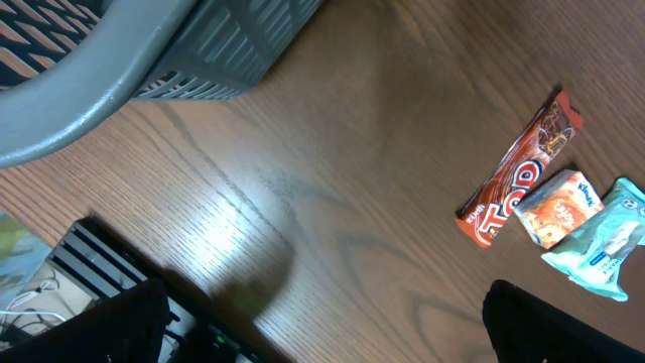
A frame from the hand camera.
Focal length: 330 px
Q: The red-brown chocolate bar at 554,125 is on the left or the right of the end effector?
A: right
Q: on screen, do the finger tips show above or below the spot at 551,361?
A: Above.
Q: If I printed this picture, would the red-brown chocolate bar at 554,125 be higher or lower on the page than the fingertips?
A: Higher.
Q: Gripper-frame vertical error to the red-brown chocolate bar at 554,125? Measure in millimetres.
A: down 23
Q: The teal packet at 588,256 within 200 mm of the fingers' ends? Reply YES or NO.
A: NO.
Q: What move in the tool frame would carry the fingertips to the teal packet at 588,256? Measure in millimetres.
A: right 273; down 145; forward 198
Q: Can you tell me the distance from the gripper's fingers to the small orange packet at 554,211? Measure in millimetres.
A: 337
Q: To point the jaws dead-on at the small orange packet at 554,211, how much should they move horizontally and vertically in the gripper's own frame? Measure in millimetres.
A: right 237; down 102
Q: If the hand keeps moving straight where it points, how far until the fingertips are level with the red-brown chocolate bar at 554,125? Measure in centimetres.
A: 25.8
